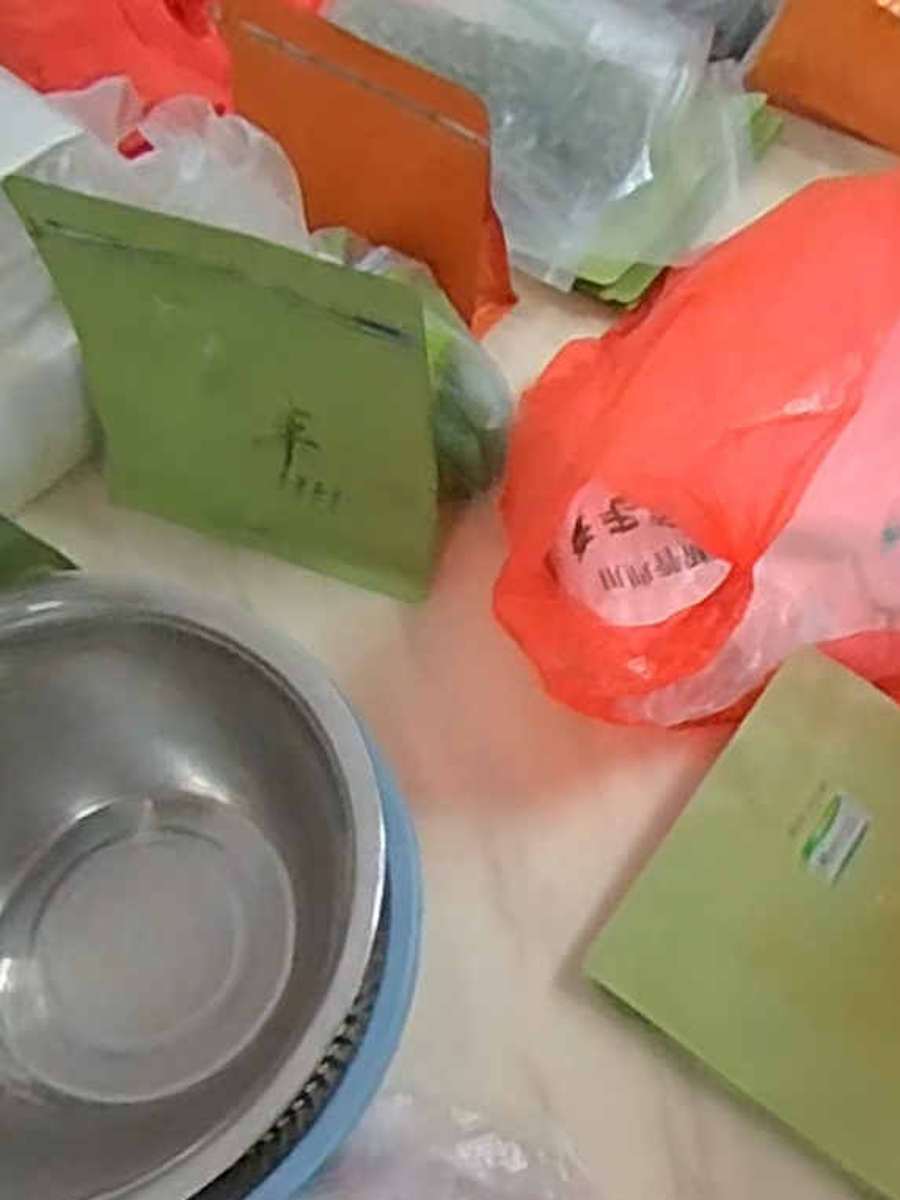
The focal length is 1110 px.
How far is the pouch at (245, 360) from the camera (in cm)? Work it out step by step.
Endpoints: (6, 179), (426, 586)
Physical size ≈ 33.8 cm
Apparent size = √((426 − 6)² + (586 − 179)²) = 585 px
Depth = focal length × physical size ÷ apparent size = 1110 × 33.8 ÷ 585 = 64.1 cm
